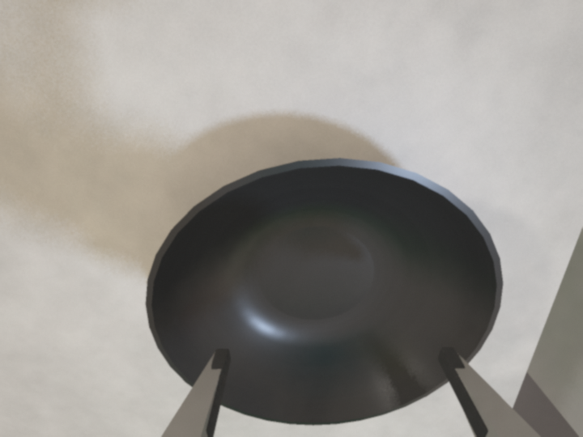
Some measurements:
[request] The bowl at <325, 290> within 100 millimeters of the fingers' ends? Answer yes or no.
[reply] yes
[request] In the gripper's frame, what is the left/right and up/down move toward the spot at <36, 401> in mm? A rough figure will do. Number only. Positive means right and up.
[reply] [-248, -143]
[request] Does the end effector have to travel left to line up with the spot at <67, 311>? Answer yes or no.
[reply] yes
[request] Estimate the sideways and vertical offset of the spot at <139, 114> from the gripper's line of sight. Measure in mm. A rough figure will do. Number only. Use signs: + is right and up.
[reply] [-98, 98]
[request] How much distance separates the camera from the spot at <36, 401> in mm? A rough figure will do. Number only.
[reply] 251
